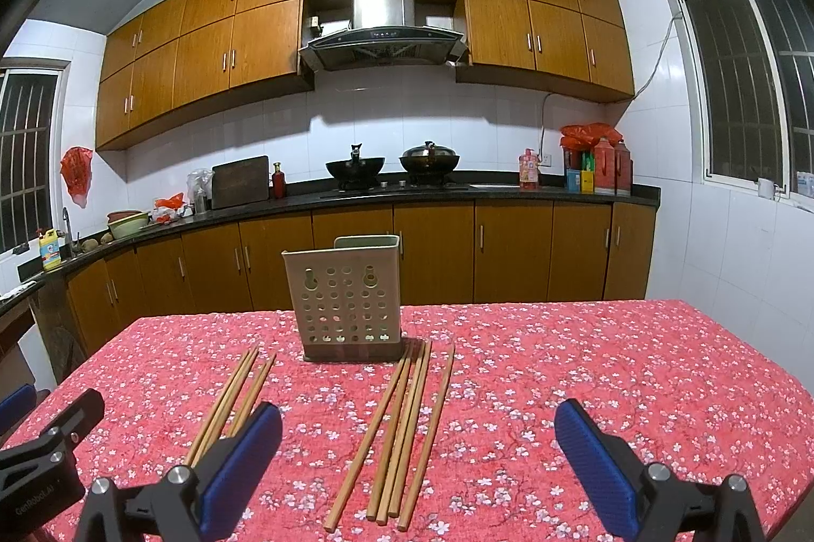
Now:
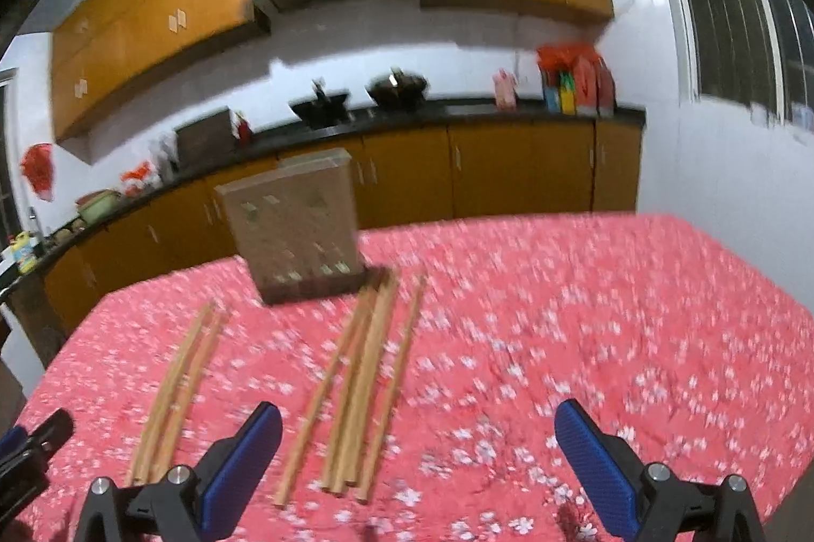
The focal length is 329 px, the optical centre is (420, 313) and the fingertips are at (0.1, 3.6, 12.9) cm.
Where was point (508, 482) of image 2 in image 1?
[519, 519]
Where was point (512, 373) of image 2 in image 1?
[525, 437]
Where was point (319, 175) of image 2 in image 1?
[374, 254]
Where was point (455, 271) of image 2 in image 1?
[480, 349]
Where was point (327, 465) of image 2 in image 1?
[372, 499]
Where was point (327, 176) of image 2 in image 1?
[380, 255]
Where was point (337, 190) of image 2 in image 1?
[388, 269]
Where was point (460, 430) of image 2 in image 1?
[482, 479]
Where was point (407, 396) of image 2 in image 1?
[440, 451]
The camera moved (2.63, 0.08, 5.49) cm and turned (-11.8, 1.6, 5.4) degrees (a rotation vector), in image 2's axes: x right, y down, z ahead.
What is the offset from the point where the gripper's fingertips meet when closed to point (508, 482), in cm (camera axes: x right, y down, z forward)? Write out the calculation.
Match in image 1: (519, 519)
Lens distortion: too large to triangulate
Depth ≈ 16.7 cm
Right of the camera ≈ 5.1 cm
Down from the camera ≈ 9.8 cm
Offset = (right, down, depth) - fingertips = (5.1, 9.8, 16.7) - (0.1, 3.6, 12.9) = (5.0, 6.2, 3.8) cm
Is that point where the fingertips would close? no
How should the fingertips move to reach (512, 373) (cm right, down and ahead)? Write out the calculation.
Match in image 1: (525, 437)
Lens distortion: too large to triangulate
Depth ≈ 23.5 cm
Right of the camera ≈ 6.8 cm
Down from the camera ≈ 4.5 cm
Offset = (right, down, depth) - fingertips = (6.8, 4.5, 23.5) - (0.1, 3.6, 12.9) = (6.7, 0.9, 10.6) cm
Is that point where the fingertips would close? no
